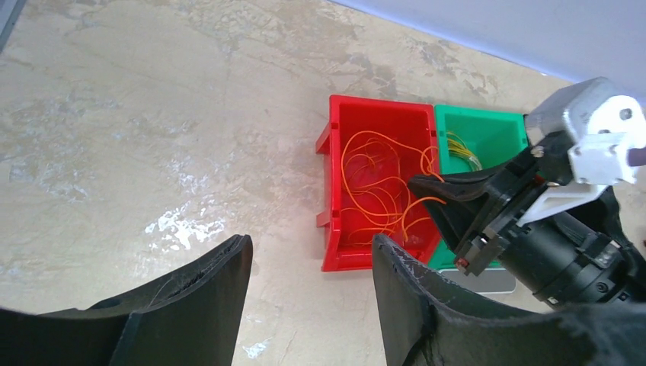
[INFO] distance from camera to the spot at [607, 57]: 0.494 m
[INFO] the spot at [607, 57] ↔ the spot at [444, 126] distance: 0.351 m
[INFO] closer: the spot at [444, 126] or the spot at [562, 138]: the spot at [562, 138]
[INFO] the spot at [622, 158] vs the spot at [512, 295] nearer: the spot at [622, 158]
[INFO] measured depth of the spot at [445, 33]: 0.495 m
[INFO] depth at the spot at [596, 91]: 0.157 m
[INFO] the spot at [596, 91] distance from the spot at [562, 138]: 0.029 m
